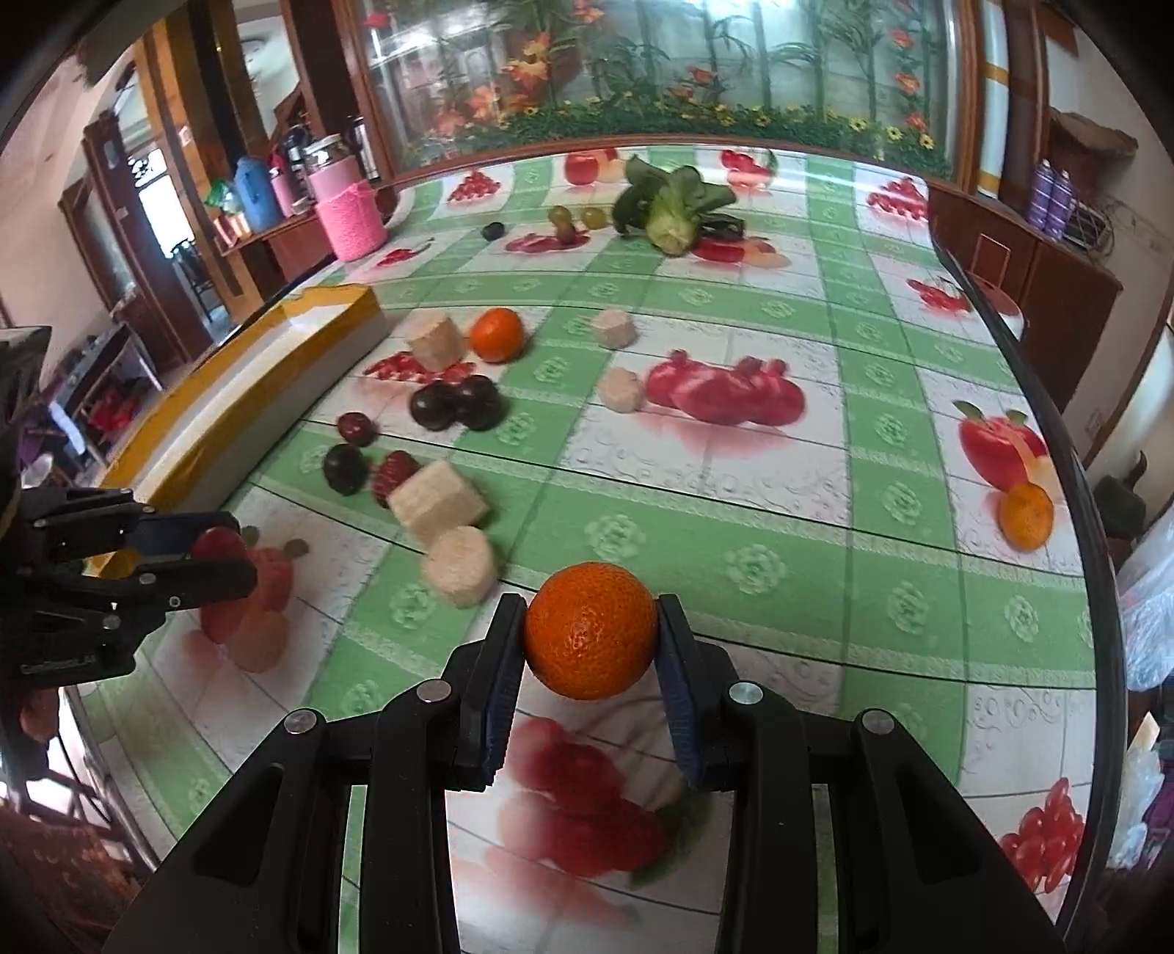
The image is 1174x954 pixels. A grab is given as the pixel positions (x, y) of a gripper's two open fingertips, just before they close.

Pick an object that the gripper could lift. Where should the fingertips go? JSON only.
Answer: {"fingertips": [[307, 503], [393, 448]]}

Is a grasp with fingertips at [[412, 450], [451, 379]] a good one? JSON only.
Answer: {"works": true}

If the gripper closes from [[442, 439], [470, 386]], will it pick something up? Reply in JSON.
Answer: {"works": true}

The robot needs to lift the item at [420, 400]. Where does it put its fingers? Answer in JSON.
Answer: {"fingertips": [[395, 420], [522, 412]]}

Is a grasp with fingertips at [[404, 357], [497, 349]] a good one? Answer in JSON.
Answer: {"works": false, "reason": "blocked"}

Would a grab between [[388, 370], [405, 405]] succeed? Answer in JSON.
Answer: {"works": false, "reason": "misses"}

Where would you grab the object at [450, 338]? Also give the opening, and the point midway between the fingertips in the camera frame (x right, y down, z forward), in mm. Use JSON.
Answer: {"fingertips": [[400, 368], [477, 335]], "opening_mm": 56, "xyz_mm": [-95, -92, 277]}

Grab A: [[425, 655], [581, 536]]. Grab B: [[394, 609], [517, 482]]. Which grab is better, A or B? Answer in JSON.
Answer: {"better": "B", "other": "slips"}

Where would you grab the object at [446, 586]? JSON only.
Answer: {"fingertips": [[418, 607], [481, 482]]}

